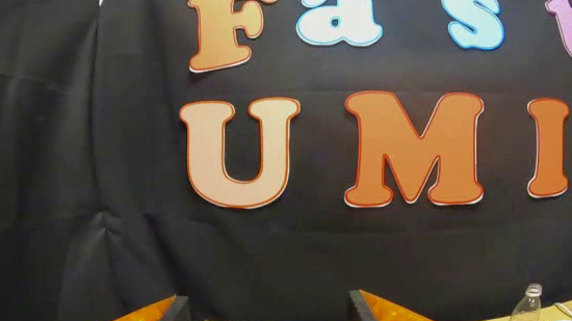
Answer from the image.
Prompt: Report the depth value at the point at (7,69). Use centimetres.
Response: Maybe 50.9 centimetres.

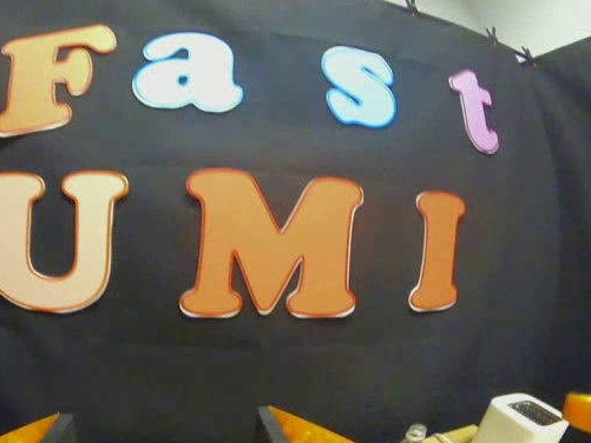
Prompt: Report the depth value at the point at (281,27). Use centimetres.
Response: Maybe 77.9 centimetres.

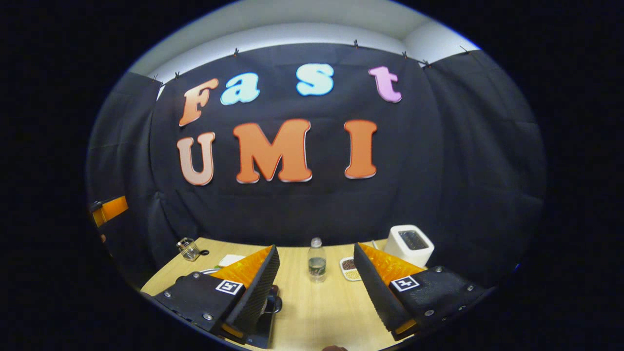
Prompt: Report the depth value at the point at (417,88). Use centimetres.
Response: Maybe 59.3 centimetres.

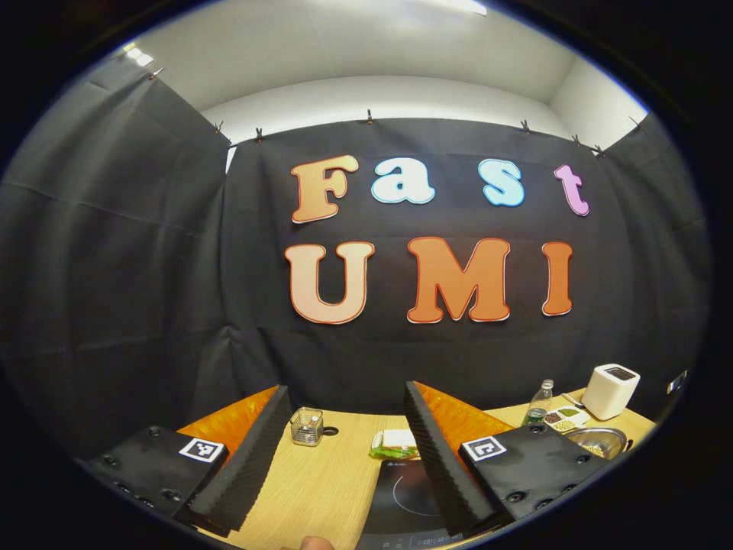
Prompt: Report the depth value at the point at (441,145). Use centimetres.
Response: Maybe 78.4 centimetres.

